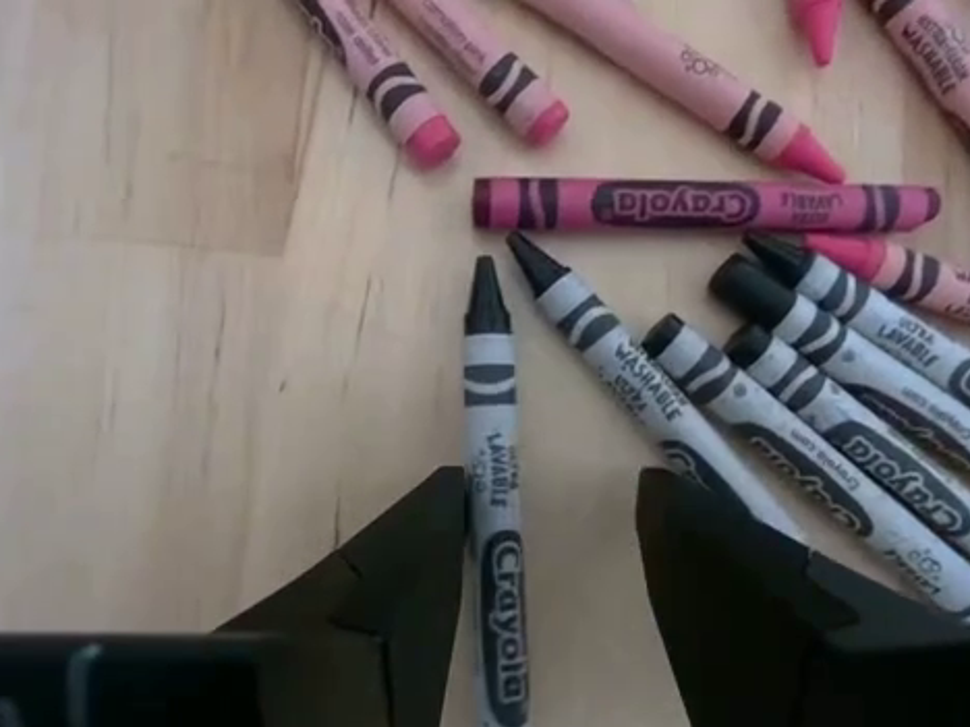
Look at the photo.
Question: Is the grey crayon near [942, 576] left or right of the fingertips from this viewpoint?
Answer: right

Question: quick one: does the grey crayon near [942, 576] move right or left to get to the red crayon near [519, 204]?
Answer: left

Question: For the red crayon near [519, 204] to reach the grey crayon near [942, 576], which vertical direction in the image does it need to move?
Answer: down

